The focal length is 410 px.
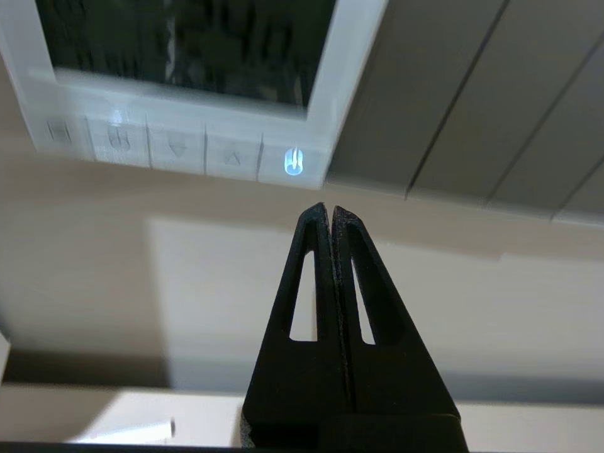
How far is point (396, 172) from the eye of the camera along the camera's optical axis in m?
0.137

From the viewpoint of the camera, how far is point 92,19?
9.4cm

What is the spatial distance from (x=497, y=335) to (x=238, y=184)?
21.2 centimetres

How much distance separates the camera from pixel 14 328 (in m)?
0.237

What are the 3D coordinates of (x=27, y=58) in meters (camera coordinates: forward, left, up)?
(0.100, 0.068, 0.042)

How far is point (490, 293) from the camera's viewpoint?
23.0 centimetres

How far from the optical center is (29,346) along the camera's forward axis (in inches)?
10.01

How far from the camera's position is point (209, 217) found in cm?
17.1

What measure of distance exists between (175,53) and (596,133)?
0.419 feet

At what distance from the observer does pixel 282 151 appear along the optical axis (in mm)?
125

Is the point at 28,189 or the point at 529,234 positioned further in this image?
the point at 529,234

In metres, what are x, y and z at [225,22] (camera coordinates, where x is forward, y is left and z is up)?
(0.097, 0.018, 0.048)

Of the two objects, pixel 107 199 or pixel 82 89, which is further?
pixel 107 199

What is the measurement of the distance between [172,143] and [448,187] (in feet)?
0.304

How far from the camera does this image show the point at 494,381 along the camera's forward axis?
0.338 m

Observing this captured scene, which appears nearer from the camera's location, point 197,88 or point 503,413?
point 197,88

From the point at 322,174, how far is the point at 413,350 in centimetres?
6.8
